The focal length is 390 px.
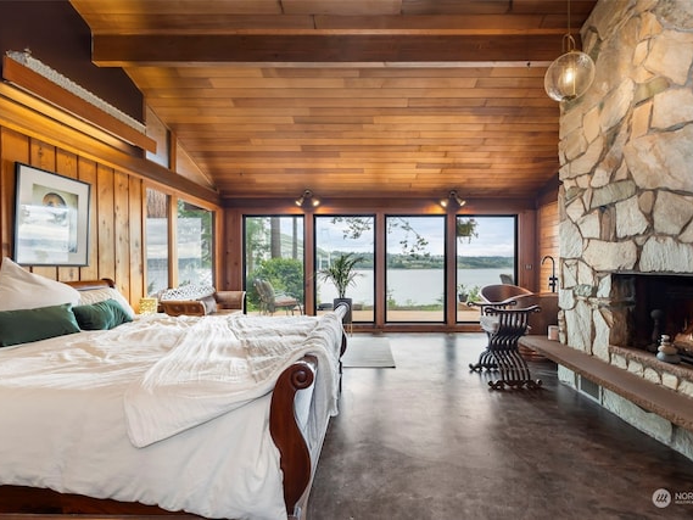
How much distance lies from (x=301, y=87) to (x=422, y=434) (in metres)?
3.64

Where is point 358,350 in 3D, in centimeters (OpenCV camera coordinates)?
(16, 119, 518)

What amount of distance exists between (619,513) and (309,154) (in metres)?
4.87

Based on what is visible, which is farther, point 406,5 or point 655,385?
point 406,5

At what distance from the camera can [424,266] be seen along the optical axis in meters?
6.76

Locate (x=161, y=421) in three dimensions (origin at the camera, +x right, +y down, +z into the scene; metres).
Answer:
(-0.68, 0.60, 1.46)

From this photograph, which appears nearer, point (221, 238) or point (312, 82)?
point (312, 82)

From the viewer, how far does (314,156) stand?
5548 millimetres

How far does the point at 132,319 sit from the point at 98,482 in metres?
2.05

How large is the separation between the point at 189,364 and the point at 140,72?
3.72 metres

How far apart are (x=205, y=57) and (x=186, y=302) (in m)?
2.54

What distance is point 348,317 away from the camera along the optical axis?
6321mm

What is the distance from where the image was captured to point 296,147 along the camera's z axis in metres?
5.36

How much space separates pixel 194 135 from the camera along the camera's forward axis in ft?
16.9

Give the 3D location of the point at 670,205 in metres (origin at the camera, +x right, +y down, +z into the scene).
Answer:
(2.04, -0.34, 2.44)

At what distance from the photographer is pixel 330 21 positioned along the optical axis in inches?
133

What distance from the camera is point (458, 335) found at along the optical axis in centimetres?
618

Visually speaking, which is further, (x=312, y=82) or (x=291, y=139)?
(x=291, y=139)

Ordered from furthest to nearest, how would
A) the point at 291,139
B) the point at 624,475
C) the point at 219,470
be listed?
the point at 291,139 → the point at 624,475 → the point at 219,470

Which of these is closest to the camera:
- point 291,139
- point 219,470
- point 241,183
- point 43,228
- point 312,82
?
point 219,470

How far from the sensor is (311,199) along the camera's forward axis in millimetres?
6476

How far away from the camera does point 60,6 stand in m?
3.31

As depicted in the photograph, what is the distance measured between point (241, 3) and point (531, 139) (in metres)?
3.75
